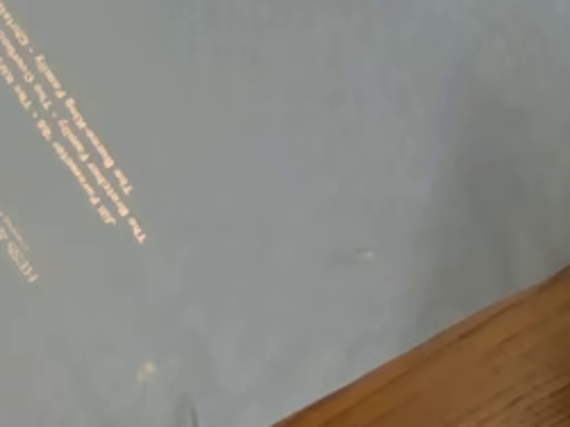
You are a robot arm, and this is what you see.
Prompt: Quick one: depth of point [235, 307]?
Response: The distance from the camera to point [235, 307] is 32.5 cm.

Prompt: Please compute the straight-line distance between point [116, 30] and point [480, 44].
Response: Measured point to point, point [116, 30] and point [480, 44] are 15.1 cm apart.

Prompt: How far does point [237, 182] lie from the point of view of this shot?
Response: The photo places point [237, 182] at a depth of 31.1 cm.

